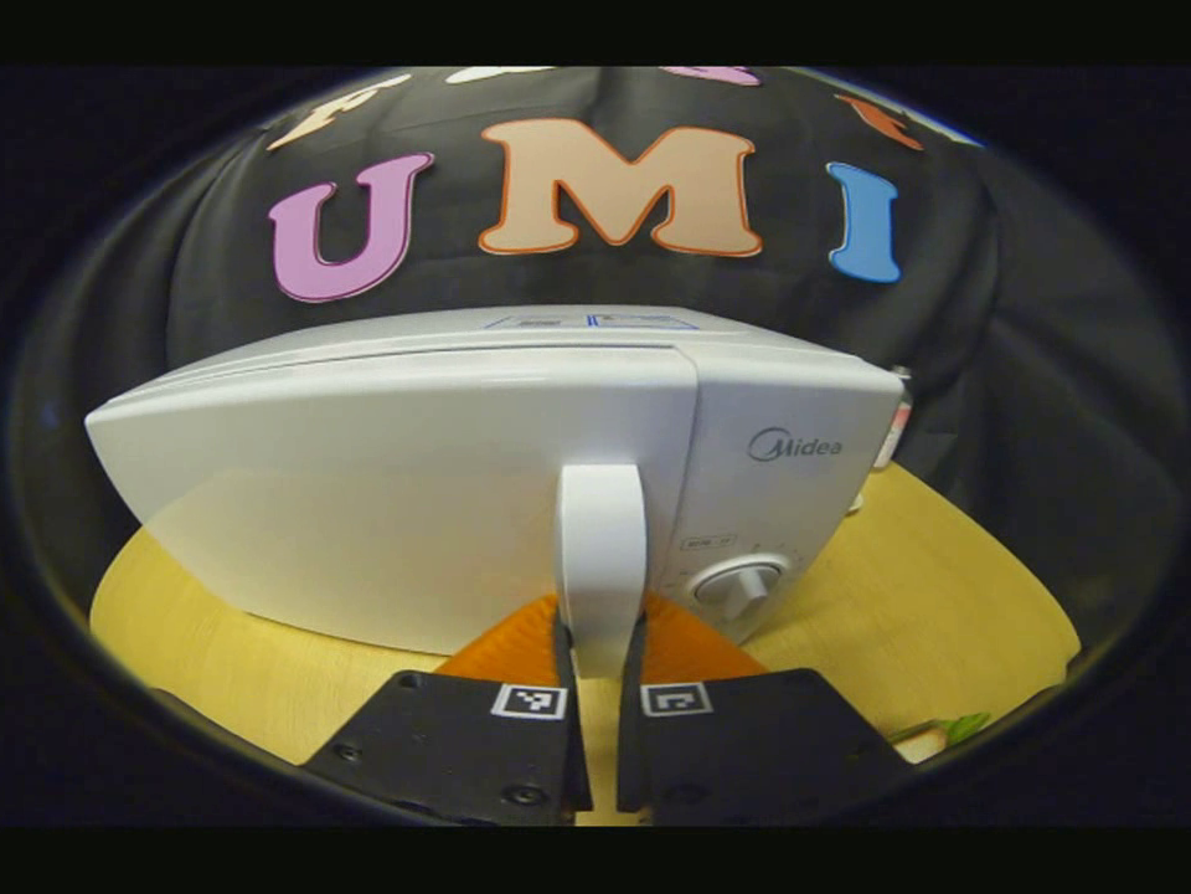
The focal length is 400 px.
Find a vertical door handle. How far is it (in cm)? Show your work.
Position in the image: (601, 546)
Edge pixels: (557, 570), (646, 570)
Span in pixels = 646 - 557 = 89 px
Real span: about 2.3 cm
Distance = focal length * real span / span in pixels = 400 * 2.3 / 89 = 10.3 cm
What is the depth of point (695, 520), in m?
0.12
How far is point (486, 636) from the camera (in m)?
0.10
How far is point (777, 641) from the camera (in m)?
0.23
